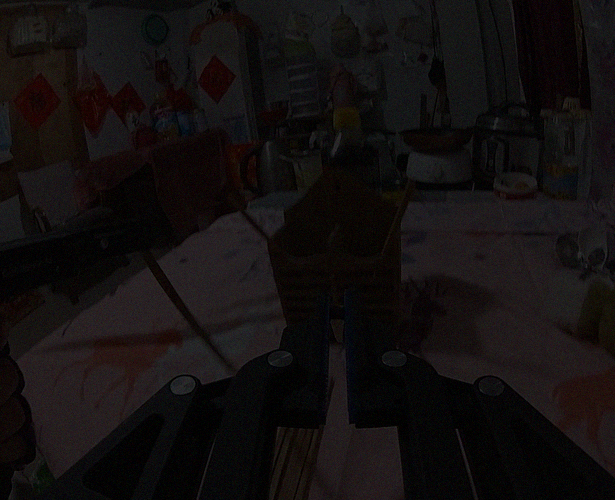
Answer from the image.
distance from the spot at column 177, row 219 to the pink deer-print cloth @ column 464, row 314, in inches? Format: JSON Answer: {"value_in": 73.0}
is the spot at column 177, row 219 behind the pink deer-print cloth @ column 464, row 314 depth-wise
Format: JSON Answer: {"value": true}
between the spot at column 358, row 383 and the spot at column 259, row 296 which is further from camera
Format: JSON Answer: {"value": "spot at column 259, row 296"}
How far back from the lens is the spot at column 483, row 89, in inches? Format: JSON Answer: {"value_in": 69.3}
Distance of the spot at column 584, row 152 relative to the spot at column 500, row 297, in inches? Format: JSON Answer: {"value_in": 21.6}
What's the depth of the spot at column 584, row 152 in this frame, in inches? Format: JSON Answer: {"value_in": 20.4}
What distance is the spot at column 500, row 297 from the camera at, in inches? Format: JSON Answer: {"value_in": 14.0}
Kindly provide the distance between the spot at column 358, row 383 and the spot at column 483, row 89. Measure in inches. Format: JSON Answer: {"value_in": 94.5}
